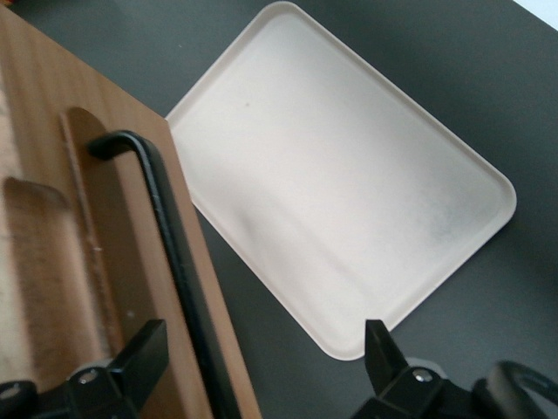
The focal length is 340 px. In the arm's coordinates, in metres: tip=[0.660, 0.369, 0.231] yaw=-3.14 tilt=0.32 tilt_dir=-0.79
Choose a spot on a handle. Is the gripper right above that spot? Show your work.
Handle: at (117, 143)
Spot straight below the gripper: (324, 274)
Gap right in the image ≈ -0.073 m
Gap up in the image ≈ 0.090 m
Image right, in the arm's axes = (cos(yaw), sin(yaw)) = (cos(-3.14), sin(-3.14)) = (-1.000, -0.002)
Image up, in the arm's axes = (-sin(yaw), cos(yaw)) = (0.002, -1.000)
Move = gap right × image right + gap up × image up = -0.073 × (-1.000, -0.002) + 0.090 × (0.002, -1.000) = (0.073, -0.090) m
Target = tip + move = (0.660, 0.369) + (0.073, -0.090) = (0.733, 0.279) m
Distance to move = √(0.073² + (-0.090)²) = 0.116 m
Lined up (within 0.02 m)? 0.116 ≥ 0.02, so no
